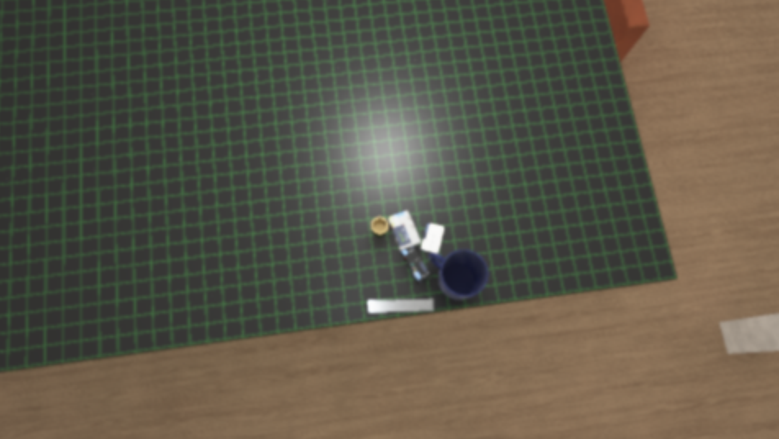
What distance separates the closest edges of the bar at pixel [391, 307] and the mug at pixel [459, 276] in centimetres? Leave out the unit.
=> 2.5
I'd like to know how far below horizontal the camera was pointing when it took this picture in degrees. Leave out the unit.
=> 74
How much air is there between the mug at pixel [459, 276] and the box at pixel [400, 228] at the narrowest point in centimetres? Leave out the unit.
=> 3.7
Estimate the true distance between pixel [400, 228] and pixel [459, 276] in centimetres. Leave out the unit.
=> 14.7
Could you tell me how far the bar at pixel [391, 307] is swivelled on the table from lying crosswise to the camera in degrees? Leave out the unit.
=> 2
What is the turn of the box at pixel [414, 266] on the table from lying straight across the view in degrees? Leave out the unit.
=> 62
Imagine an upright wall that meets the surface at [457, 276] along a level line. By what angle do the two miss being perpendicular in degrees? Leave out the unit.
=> 1
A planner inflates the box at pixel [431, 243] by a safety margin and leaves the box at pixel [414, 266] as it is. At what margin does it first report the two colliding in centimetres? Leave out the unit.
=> 1.3
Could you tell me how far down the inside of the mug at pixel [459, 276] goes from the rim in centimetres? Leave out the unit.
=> 8.4
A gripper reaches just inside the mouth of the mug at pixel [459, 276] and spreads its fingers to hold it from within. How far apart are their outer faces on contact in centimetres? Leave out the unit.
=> 8.1
